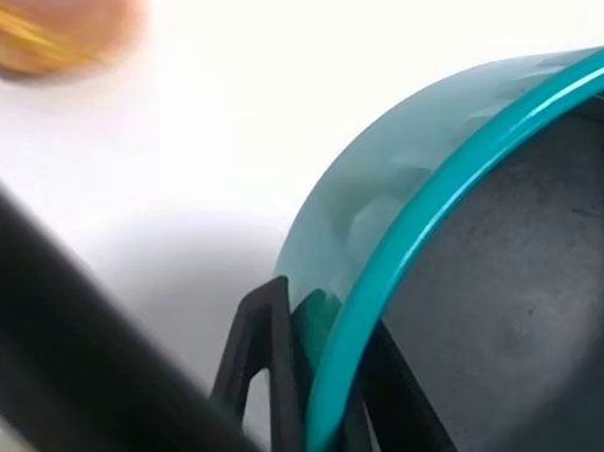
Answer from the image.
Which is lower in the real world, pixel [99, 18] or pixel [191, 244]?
Pixel [191, 244]
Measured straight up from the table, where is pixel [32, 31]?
Roughly 0.031 metres
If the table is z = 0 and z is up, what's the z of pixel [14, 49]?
Roughly 0.024 metres
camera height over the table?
Roughly 0.288 metres
